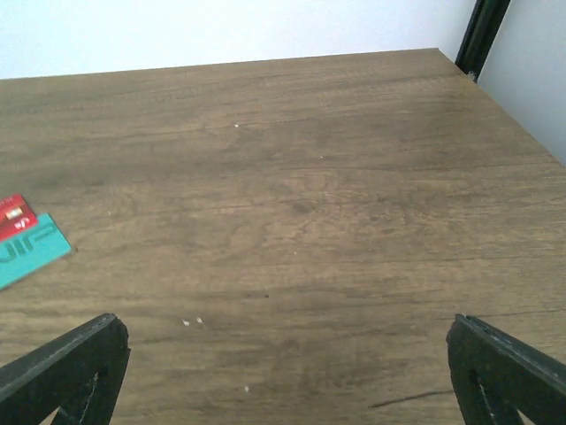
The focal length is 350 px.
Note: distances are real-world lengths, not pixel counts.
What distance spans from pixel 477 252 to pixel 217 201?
206mm

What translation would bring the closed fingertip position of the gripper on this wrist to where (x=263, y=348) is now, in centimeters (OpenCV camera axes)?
(-1.2, 4.7, 11.2)

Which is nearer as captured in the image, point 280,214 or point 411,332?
point 411,332

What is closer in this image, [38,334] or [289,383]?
[289,383]

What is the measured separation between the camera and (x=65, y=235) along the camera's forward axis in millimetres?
271

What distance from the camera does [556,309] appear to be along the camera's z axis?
220 millimetres

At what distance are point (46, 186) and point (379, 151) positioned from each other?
0.31 m

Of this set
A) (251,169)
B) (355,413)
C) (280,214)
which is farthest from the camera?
(251,169)

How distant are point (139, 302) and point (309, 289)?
11.5 centimetres

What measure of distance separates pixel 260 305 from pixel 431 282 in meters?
0.12

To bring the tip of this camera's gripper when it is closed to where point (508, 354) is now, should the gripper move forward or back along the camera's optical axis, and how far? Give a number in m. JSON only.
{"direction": "back", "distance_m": 0.025}

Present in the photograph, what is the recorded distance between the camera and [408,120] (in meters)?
0.38

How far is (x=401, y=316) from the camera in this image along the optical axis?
0.22m

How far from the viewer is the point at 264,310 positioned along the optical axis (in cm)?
22.4

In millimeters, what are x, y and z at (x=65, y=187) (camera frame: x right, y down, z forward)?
(-196, -23, 310)

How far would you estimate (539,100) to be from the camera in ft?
1.34

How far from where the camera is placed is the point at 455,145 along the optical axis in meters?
0.34

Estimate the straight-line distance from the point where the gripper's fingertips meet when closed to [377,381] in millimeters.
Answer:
126

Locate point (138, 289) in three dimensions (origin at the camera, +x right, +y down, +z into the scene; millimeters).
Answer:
(-99, 53, 237)

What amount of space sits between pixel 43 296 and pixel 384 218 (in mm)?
255

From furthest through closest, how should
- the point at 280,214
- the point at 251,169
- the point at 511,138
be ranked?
the point at 511,138, the point at 251,169, the point at 280,214

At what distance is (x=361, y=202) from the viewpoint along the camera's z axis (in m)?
0.29

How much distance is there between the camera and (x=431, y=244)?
0.847 ft

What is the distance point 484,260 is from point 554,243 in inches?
2.39

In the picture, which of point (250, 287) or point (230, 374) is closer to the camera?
point (230, 374)

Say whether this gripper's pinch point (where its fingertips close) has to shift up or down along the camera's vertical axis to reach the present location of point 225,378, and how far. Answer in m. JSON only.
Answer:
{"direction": "down", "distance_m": 0.060}

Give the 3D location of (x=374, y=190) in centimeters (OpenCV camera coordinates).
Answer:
(8.1, -1.9, 30.0)
